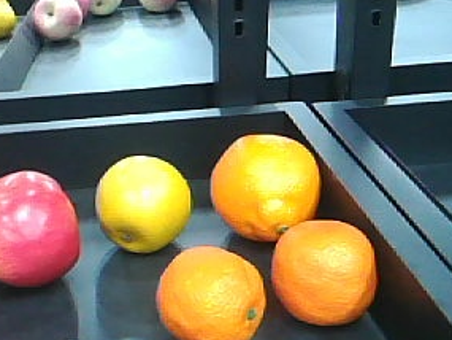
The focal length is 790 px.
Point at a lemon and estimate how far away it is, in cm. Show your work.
Location: (141, 197)
Endpoints: (109, 236), (176, 168)
Span in the image = √((176 − 109)² + (236 − 168)²) = 95 px
Physical span ≈ 8.1 cm
Distance = focal length × physical span / span in the image = 790 × 8.1 / 95 = 67.4 cm
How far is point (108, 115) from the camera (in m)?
0.887
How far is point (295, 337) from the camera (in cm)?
56.8
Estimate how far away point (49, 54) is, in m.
1.223
